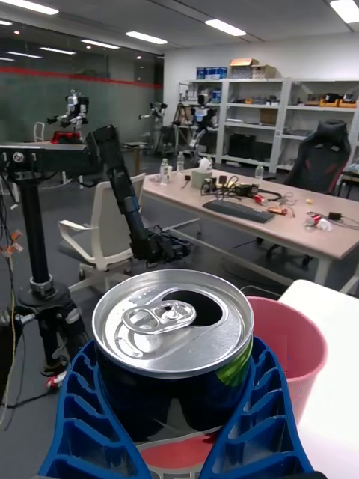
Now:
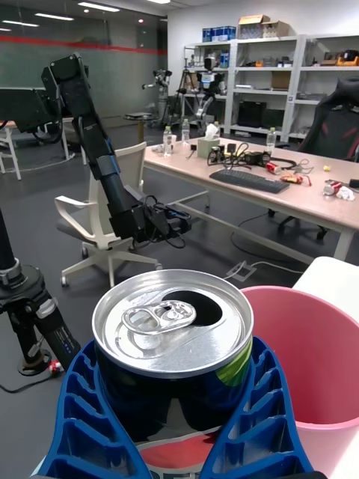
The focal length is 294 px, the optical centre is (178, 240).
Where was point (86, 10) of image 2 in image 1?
[88, 47]
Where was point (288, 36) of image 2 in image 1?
[275, 78]
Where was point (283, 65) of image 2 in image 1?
[270, 103]
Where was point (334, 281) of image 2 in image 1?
[309, 300]
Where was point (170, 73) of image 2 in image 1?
[165, 106]
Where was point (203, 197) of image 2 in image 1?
[195, 224]
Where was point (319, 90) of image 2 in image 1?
[304, 127]
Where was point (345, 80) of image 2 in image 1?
[325, 123]
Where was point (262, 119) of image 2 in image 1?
[252, 151]
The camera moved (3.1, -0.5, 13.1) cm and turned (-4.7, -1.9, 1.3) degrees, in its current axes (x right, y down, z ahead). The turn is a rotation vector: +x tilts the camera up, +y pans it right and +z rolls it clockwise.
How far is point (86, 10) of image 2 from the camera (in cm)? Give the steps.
Same point in image 1: (88, 47)
Lens distortion: small
Without the rotation = (88, 47) rotated by (4.7, 1.9, -1.3) degrees = (89, 15)
Disparity in y = 15 − 10 = 5 px, too small to triangulate
Depth ≈ 610.1 cm
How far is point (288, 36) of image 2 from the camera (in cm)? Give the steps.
Same point in image 1: (275, 78)
Lens distortion: small
Without the rotation = (275, 78) rotated by (4.7, 1.9, -1.3) degrees = (287, 40)
Disparity in y = 40 − 36 = 4 px, too small to triangulate
Depth ≈ 584.2 cm
